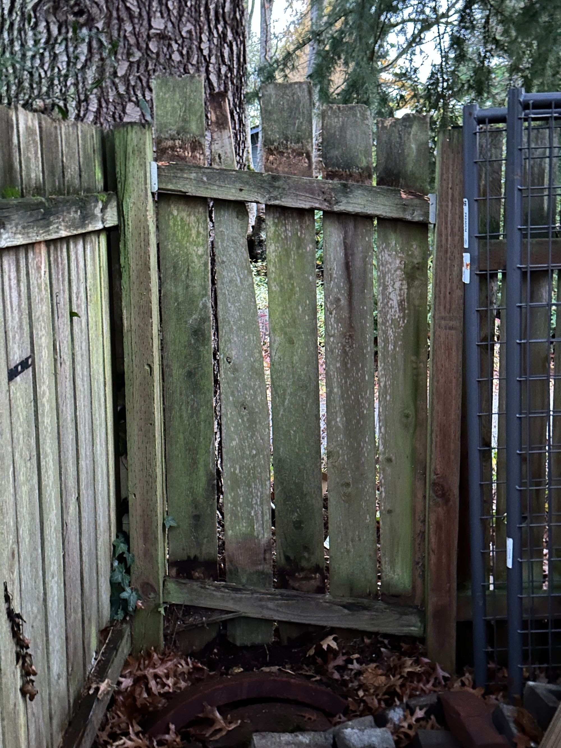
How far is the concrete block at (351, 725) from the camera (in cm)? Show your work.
Edges: (331, 731), (374, 720)
Physical size ≈ 15.0 cm
Size in pixels = √((374 − 331)² + (731 − 720)²) = 44 px
Focal length ≈ 700 px
Depth = focal length × physical size ÷ size in pixels = 700 × 15.0 ÷ 44 = 238.6 cm
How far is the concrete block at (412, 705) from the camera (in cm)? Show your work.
Edges: (374, 715), (442, 710)
Physical size ≈ 24.3 cm
Size in pixels = √((442 − 374)² + (715 − 710)²) = 68 px
Depth = focal length × physical size ÷ size in pixels = 700 × 24.3 ÷ 68 = 250.1 cm
